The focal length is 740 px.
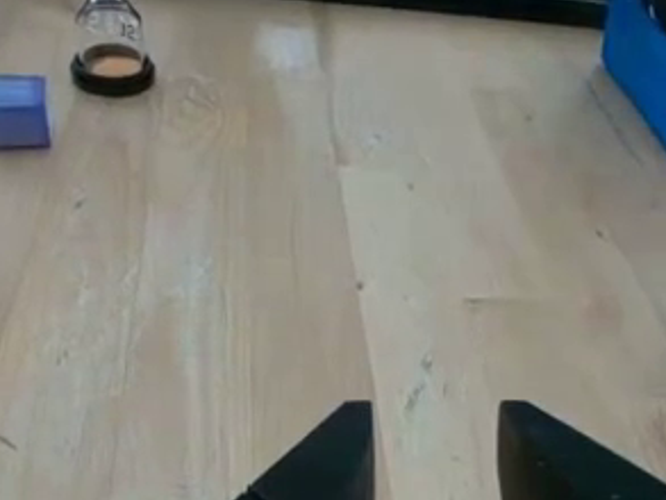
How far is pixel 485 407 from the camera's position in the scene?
283mm

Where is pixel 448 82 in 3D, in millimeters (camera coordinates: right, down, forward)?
(76, -108, 485)

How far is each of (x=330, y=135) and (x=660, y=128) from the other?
0.688ft

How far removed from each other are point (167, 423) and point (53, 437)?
3.8 cm

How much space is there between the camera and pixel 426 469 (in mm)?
259

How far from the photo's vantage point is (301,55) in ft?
1.60

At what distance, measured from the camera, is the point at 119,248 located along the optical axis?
1.078 ft

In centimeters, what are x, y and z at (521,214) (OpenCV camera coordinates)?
(9.9, -1.8, 38.5)

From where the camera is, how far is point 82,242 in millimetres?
328

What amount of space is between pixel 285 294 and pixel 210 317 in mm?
34

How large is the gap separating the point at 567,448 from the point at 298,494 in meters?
0.03

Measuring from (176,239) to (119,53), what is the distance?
0.15 m

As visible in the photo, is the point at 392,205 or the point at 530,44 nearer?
the point at 392,205

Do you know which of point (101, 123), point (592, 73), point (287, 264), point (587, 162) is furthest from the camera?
point (592, 73)

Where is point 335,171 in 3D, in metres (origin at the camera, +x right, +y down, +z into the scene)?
(0.002, -0.041, 0.393)

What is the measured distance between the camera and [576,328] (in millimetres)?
323

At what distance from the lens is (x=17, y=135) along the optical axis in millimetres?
364

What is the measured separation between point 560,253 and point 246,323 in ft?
0.53

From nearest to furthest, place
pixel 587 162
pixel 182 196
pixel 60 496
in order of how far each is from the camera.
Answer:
pixel 60 496
pixel 182 196
pixel 587 162

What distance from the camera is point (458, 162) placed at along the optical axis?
1.357ft

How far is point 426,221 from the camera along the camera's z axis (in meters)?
0.37

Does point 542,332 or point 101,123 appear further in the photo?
point 101,123

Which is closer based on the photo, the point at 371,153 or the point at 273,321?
the point at 273,321
